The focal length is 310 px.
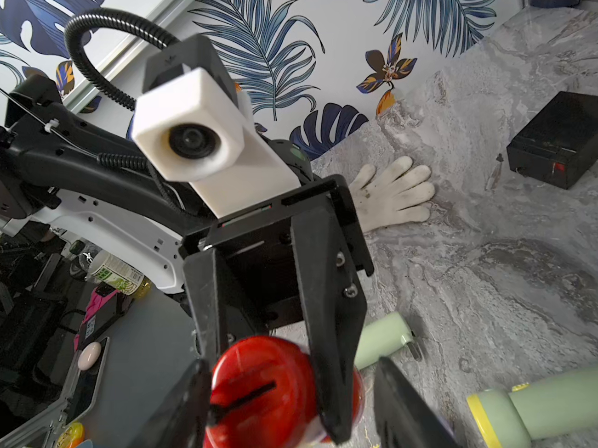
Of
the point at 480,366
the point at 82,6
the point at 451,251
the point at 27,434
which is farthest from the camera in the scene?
the point at 27,434

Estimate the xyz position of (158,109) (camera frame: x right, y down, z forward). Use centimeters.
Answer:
(-5.5, -4.2, 11.6)

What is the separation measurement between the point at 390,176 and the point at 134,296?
67.5 centimetres

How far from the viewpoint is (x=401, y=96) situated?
723 millimetres

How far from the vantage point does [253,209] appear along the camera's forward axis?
172 millimetres

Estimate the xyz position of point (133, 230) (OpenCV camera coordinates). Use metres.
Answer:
(-0.213, 0.006, 0.393)

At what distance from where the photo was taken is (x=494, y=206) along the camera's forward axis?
0.418 meters

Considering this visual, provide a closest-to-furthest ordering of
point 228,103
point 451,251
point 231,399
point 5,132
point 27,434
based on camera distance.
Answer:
point 231,399 → point 228,103 → point 5,132 → point 451,251 → point 27,434

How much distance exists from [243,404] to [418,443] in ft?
0.183

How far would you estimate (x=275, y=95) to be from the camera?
26.12 inches

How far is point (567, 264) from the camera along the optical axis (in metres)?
0.340

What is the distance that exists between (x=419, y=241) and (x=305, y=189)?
1.091ft

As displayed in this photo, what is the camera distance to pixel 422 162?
20.83 inches

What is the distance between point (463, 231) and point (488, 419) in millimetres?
214

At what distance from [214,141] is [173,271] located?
1.146 ft

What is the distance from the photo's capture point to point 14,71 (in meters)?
0.520

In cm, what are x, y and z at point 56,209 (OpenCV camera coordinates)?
(-26.7, -1.6, 33.2)

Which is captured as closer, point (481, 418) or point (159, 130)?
point (159, 130)

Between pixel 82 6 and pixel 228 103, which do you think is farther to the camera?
pixel 82 6

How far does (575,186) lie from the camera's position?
0.376m

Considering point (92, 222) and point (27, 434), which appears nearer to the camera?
point (92, 222)

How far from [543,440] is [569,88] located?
0.433 m

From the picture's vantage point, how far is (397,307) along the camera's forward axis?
42.0 cm
